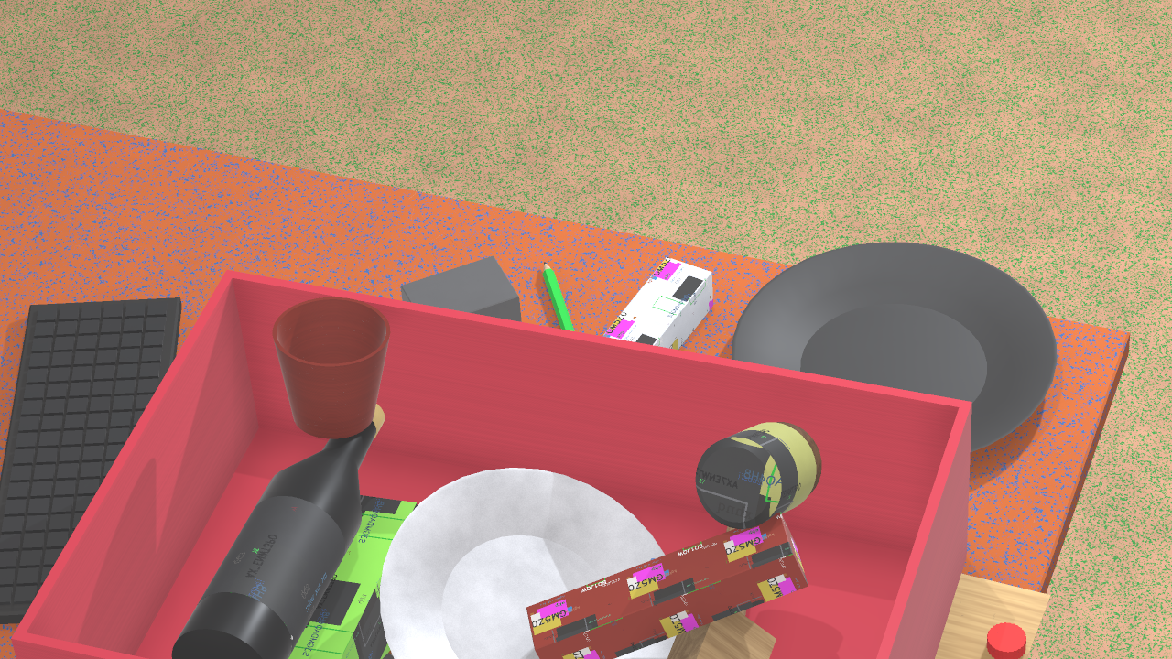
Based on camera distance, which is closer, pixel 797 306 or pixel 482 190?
pixel 797 306

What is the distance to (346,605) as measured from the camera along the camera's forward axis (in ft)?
7.83

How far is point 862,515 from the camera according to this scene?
2.48 metres

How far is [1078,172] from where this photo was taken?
373.8 cm

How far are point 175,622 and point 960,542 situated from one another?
2.001 ft

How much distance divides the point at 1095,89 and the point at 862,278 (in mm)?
1219

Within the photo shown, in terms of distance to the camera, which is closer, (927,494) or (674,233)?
(927,494)

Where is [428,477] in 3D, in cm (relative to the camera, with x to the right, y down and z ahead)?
(-12.8, 11.9, 258.6)

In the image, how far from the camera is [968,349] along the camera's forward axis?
2.66m

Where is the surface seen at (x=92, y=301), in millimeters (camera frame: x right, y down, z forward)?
(-427, -24, 2768)

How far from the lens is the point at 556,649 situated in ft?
7.60

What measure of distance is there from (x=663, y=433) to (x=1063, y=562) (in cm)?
92.4

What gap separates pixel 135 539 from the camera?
2425 millimetres

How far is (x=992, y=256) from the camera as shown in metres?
3.64

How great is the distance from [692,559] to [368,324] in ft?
1.08

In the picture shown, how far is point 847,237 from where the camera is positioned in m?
3.68

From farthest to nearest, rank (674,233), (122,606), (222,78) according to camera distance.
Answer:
(222,78)
(674,233)
(122,606)
